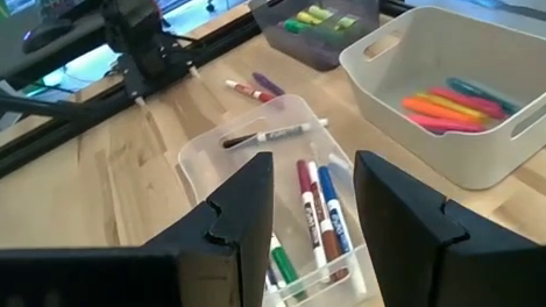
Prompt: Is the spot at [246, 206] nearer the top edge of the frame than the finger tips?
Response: No.

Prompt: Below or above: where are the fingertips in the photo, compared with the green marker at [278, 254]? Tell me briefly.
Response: The fingertips appear above the green marker at [278, 254] in the photo.

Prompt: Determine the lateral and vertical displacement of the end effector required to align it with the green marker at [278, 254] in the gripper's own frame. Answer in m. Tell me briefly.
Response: Move 0.014 metres left and 0.193 metres down.

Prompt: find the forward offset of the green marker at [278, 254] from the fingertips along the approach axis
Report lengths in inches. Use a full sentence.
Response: The remaining forward travel before the fingers are even with the green marker at [278, 254] is 6.8 inches.

